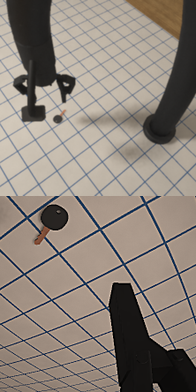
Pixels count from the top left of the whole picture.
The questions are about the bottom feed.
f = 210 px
What's the as-the-crow-flies distance from the key at (52, 221) to the spot at (57, 213) (metres)?
0.010 m

The key at (52, 221): less than 0.4 m from camera?
(A) No
(B) Yes
B

Which one's further back, the spot at (92, 267) or the spot at (23, 361)?
(A) the spot at (92, 267)
(B) the spot at (23, 361)
B

